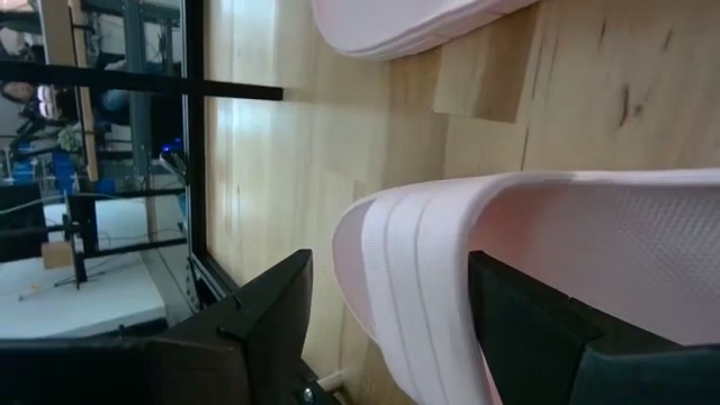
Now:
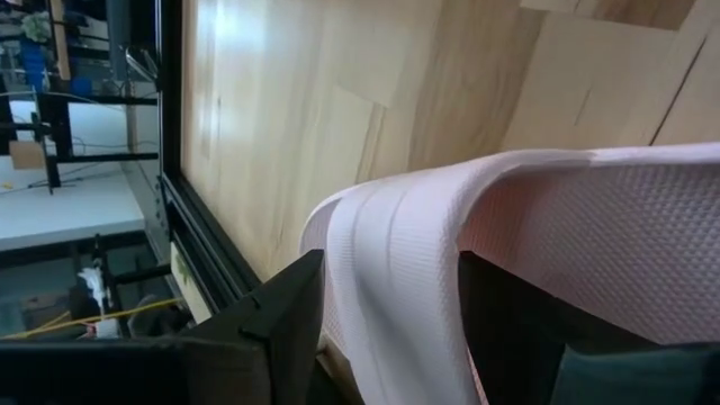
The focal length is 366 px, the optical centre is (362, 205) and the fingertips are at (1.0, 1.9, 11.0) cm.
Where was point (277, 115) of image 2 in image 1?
[285, 194]
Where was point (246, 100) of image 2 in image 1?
[260, 184]
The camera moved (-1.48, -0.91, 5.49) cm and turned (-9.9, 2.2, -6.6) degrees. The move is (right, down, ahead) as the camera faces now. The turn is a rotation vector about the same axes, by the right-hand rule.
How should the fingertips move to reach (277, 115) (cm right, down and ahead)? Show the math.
In image 1: (285, 194)
Lens distortion: small
With the camera's turn undone = (285, 194) rotated by (9.9, -2.2, 6.6) degrees = (274, 119)
Disparity in y = 119 - 115 = 4 px, too small to triangulate
Depth ≈ 23.8 cm
Right of the camera = (x - centre x) * depth / focal length = (277 - 362) * 23.8 / 366 = -5.5 cm
Down from the camera = (y - centre y) * depth / focal length = (115 - 205) * 23.8 / 366 = -5.9 cm
From the fingertips = (right, down, depth) - fingertips = (-5.5, -5.9, 23.8) - (1.0, 1.9, 11.0) = (-6.5, -7.8, 12.8) cm
Is that point where the fingertips would close? no
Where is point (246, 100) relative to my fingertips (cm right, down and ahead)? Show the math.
In image 1: (260, 184)
Lens distortion: small
With the camera's turn undone = (260, 184) rotated by (9.9, -2.2, 6.6) degrees = (249, 106)
Disparity in y = 106 - 100 = 6 px, too small to triangulate
Depth ≈ 26.9 cm
Right of the camera = (x - centre x) * depth / focal length = (246 - 362) * 26.9 / 366 = -8.5 cm
Down from the camera = (y - centre y) * depth / focal length = (100 - 205) * 26.9 / 366 = -7.7 cm
From the fingertips = (right, down, depth) - fingertips = (-8.5, -7.7, 26.9) - (1.0, 1.9, 11.0) = (-9.5, -9.6, 15.9) cm
Is that point where the fingertips would close? no
